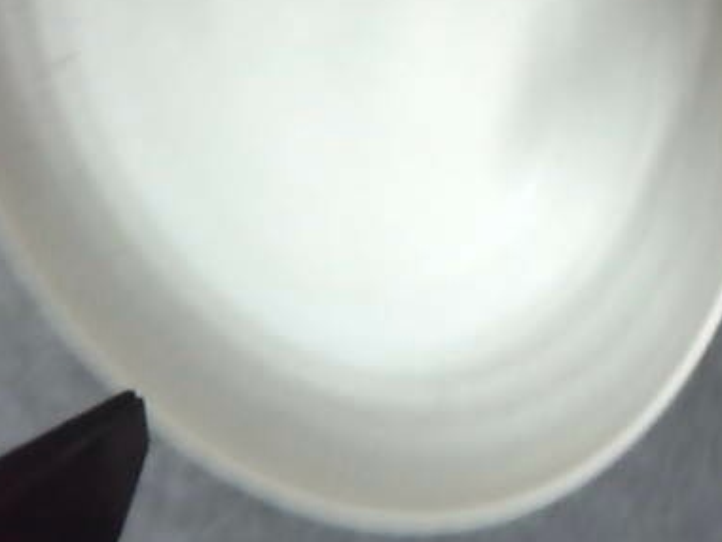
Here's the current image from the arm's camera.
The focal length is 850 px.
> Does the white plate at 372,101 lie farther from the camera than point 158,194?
No.
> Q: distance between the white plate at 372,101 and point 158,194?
7.0 centimetres.
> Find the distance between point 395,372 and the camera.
20.8 centimetres.
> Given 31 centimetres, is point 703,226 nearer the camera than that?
Yes.
